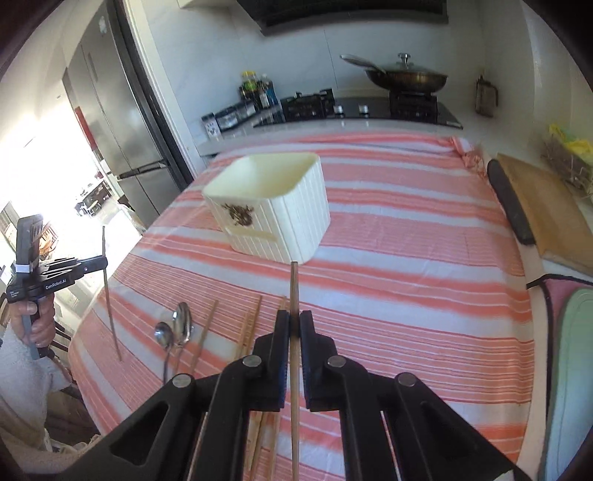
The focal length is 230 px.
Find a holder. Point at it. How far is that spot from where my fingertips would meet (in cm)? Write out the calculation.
Where the fingertips would meet: pixel (294, 318), depth ≈ 12.9 cm
Holder: pixel (271, 207), depth ≈ 25.8 cm
Ahead = object depth - fingertip depth = 25.8 - 12.9 = 12.9 cm
Right of the fingertips ≈ -2.6 cm
Down from the fingertips ≈ -9.2 cm
Straight-line distance = √(ahead² + right² + down²) = √(12.9² + (-2.6)² + (-9.2)²) = 16.1 cm
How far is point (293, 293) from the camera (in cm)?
13.2
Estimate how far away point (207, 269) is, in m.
0.38
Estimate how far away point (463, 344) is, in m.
0.20
